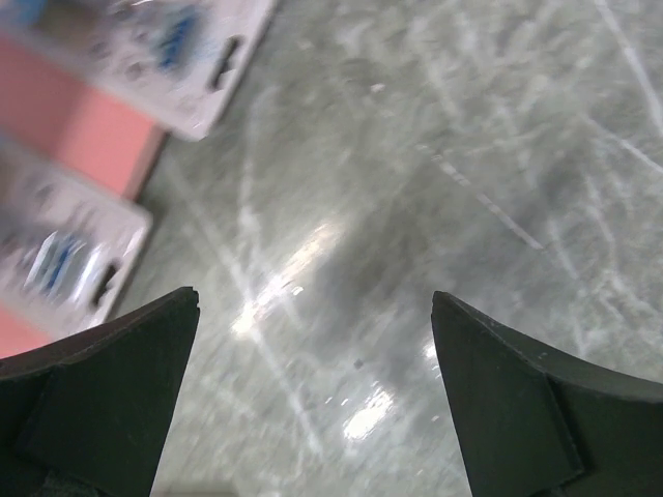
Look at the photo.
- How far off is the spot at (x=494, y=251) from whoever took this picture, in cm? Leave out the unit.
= 25.5
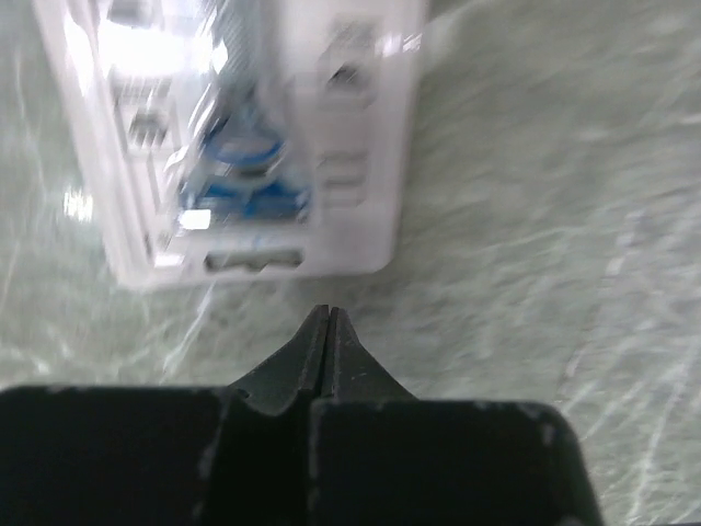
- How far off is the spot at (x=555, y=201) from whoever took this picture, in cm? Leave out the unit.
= 18.3
